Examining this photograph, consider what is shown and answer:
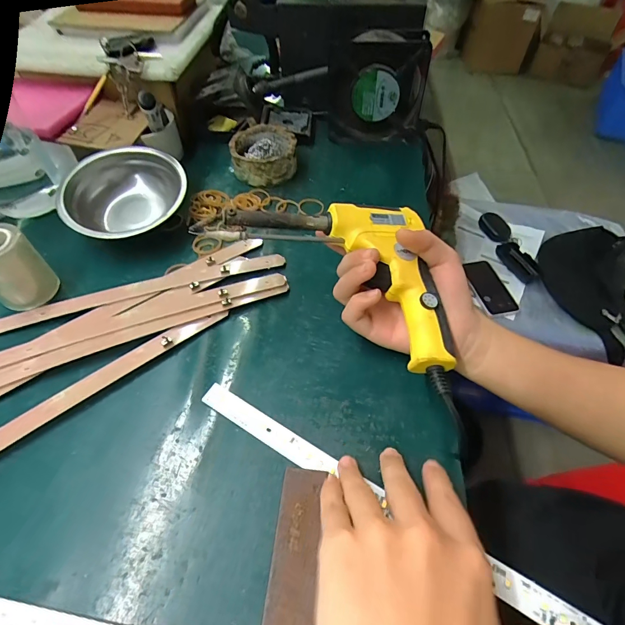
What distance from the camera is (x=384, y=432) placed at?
278 millimetres

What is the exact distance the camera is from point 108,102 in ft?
1.648

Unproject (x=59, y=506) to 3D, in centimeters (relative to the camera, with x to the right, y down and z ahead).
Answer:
(-17.1, 13.1, 25.1)

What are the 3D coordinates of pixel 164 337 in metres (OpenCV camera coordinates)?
(-0.128, 0.022, 0.320)

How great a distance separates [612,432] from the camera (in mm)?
287

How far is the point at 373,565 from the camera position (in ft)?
0.502

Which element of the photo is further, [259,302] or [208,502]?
[259,302]

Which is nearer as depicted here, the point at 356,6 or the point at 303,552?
the point at 303,552

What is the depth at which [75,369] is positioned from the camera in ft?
1.020

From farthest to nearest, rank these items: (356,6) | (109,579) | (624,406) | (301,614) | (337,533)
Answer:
(356,6) > (624,406) > (109,579) > (301,614) > (337,533)

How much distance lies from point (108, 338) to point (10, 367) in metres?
0.079

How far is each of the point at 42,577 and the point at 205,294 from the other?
225 mm

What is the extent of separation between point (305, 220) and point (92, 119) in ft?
1.196

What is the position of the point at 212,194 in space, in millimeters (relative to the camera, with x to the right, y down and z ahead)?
(-122, -144, 453)

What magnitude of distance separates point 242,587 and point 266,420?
10.3cm

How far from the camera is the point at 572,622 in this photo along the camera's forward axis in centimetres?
20.8

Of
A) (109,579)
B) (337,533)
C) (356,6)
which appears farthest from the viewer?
(356,6)

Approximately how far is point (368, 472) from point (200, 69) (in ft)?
1.878

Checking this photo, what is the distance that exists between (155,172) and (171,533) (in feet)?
1.204

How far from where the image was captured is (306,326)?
1.112 feet

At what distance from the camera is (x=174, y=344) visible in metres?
0.319

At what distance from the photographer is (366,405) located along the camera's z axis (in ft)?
0.958
